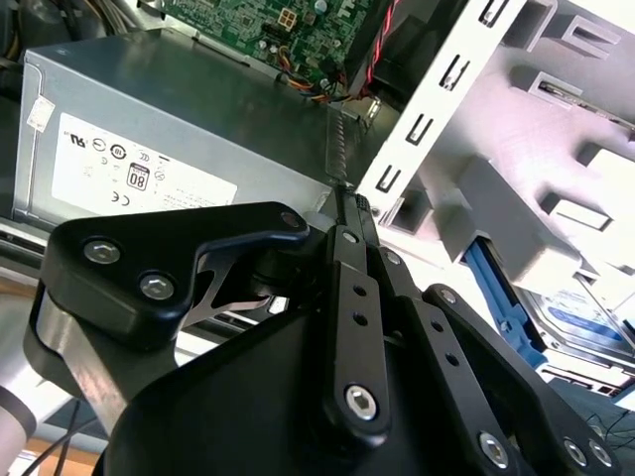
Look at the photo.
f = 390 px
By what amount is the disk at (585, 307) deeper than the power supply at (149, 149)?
4.4 inches

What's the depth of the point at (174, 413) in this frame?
2.2 inches

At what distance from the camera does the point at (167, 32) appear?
10.5 inches

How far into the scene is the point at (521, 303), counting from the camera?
9.9 inches

